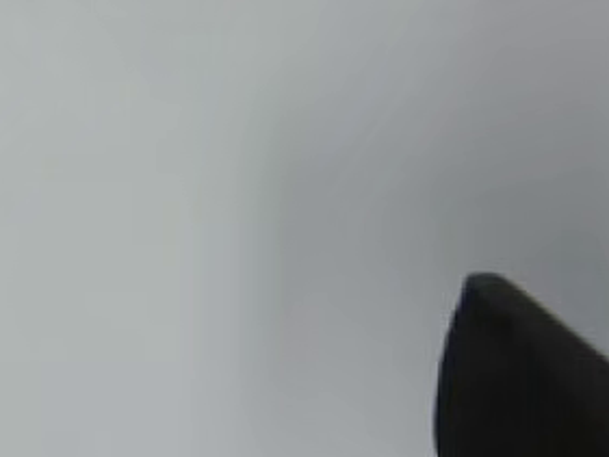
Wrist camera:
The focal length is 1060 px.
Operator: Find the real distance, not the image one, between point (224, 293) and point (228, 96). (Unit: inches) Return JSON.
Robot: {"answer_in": 2.5}
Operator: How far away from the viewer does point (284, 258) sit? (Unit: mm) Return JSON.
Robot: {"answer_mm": 343}
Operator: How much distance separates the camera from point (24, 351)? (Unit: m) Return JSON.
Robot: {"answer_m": 0.342}
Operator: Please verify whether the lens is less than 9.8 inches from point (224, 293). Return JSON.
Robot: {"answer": false}
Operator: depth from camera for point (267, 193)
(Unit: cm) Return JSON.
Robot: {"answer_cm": 33.7}
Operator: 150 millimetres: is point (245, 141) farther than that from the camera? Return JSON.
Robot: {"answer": true}
